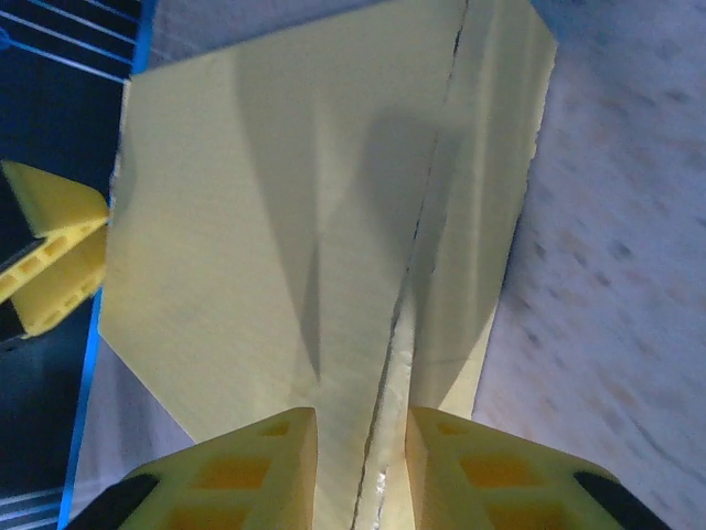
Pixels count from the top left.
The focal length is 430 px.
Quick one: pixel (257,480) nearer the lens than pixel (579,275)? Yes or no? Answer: yes
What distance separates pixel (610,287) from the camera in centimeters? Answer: Pixel (610,287) is at a depth of 8.9 centimeters.
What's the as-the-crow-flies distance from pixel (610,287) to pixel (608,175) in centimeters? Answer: Straight-line distance, pixel (610,287) to pixel (608,175): 2.4 centimeters.
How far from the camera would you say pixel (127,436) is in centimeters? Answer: The z-distance from the camera to pixel (127,436) is 29.9 centimeters.
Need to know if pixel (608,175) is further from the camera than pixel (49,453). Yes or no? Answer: no
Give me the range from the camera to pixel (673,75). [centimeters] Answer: Relative to the camera, pixel (673,75) sits at a depth of 8.4 centimeters.
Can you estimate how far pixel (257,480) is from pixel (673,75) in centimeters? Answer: The vector from pixel (673,75) to pixel (257,480) has a length of 10.7 centimeters.
